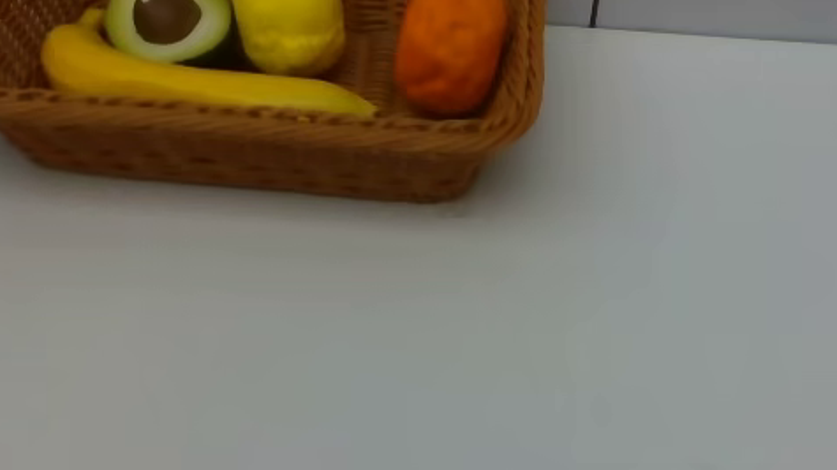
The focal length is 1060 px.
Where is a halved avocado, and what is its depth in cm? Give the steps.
Pixel: (168, 16)
Edges: (106, 13), (231, 22)
Apparent size = sqrt((231 - 106)^2 + (22 - 13)^2) = 125 px
Actual size ≈ 6.8 cm
Depth = focal length * actual size / apparent size = 1060 * 6.8 / 125 = 57.7 cm
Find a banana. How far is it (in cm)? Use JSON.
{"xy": [81, 64], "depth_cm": 54.2}
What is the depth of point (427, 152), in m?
0.493
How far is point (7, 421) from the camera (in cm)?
45.4
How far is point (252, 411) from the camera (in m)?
0.462
